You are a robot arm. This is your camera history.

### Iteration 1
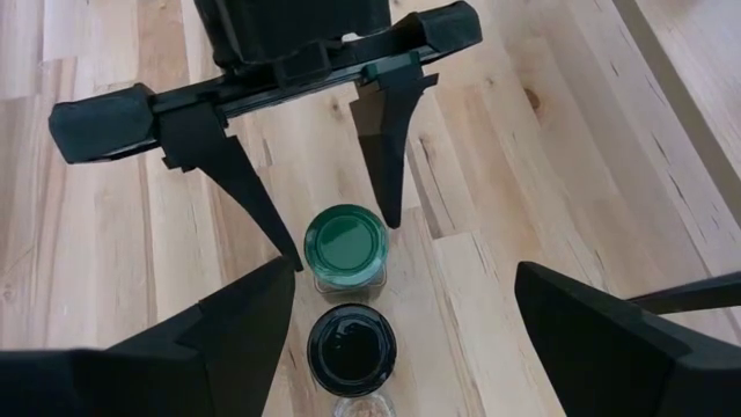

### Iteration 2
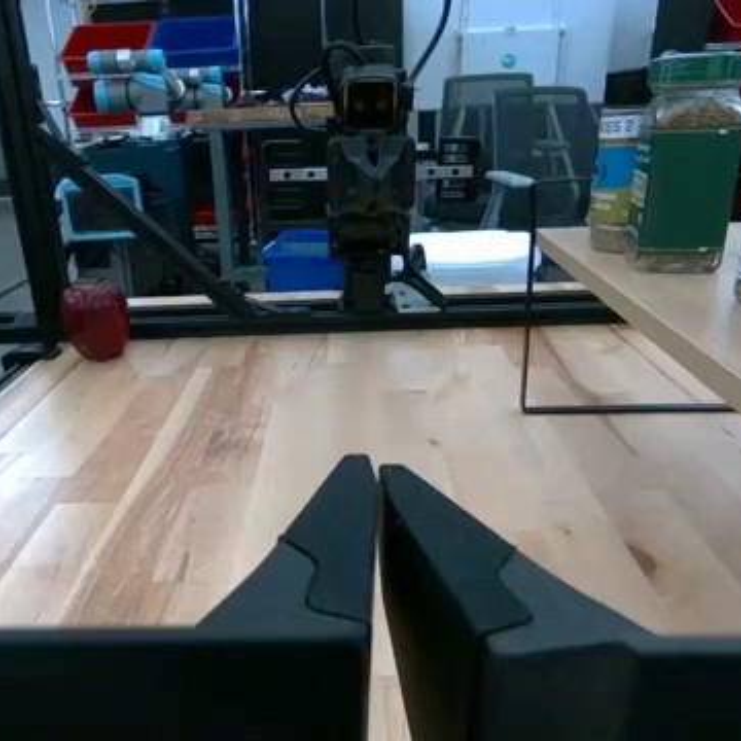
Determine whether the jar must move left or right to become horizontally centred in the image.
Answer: left
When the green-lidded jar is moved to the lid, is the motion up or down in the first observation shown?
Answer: down
